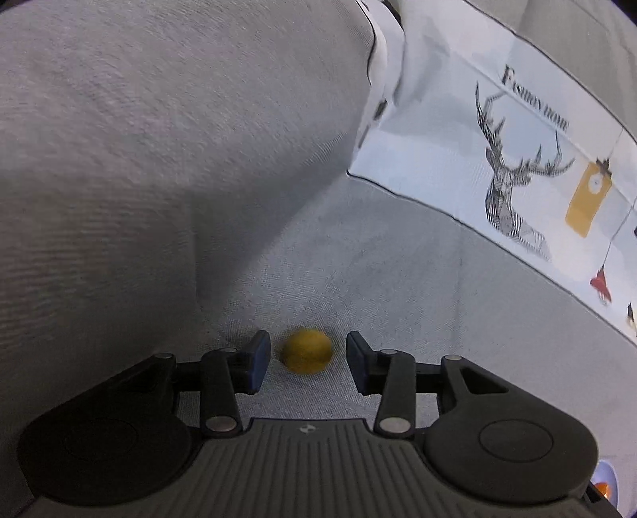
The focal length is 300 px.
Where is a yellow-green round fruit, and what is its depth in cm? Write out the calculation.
Location: (306, 353)
Edges: (282, 351), (332, 351)
Apparent span = 332 - 282 = 50 px
Physical span ≈ 2.9 cm
Distance = focal length * physical span / apparent span = 300 * 2.9 / 50 = 17.4 cm
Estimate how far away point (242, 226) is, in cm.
10.7
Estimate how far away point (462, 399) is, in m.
0.064
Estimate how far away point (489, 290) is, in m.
0.247
